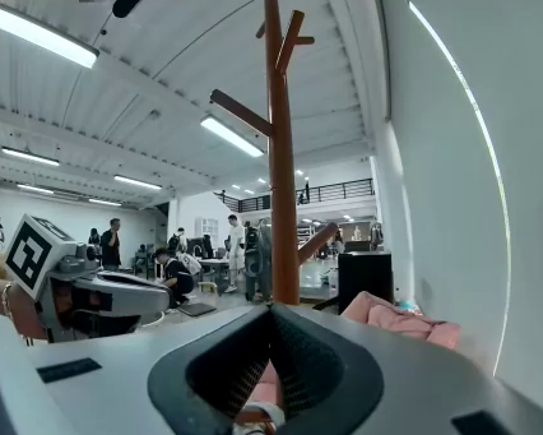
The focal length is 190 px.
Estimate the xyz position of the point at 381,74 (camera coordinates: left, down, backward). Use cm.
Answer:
(-98.7, -126.3, -131.7)

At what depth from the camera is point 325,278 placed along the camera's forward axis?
3.30 meters

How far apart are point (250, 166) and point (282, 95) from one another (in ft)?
12.73

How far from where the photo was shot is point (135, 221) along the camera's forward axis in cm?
449.8

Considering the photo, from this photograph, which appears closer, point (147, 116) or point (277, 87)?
point (277, 87)

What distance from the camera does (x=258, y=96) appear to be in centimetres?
202.3

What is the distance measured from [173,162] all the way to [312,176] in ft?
11.09

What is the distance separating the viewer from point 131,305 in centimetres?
15.1

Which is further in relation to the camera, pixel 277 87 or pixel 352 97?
pixel 352 97

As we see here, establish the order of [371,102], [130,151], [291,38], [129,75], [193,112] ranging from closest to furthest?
1. [291,38]
2. [129,75]
3. [371,102]
4. [193,112]
5. [130,151]

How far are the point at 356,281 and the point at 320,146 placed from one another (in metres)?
2.60

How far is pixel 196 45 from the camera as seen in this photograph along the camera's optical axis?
1.27 metres

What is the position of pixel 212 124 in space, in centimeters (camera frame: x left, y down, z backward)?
(67.6, -105.4, -199.0)

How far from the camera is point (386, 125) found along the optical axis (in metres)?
1.96

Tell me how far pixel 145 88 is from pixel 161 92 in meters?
0.18

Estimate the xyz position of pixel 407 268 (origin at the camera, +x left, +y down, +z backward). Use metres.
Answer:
(-1.408, 0.543, -1.733)

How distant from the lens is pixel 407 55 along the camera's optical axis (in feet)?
2.43

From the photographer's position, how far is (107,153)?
2637mm

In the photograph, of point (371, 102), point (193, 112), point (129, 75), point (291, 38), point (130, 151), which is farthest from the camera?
point (130, 151)

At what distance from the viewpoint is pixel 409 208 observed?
168.7cm

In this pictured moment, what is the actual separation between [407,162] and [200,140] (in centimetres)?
287.8

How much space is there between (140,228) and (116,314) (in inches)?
217.86

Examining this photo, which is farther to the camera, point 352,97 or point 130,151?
point 130,151
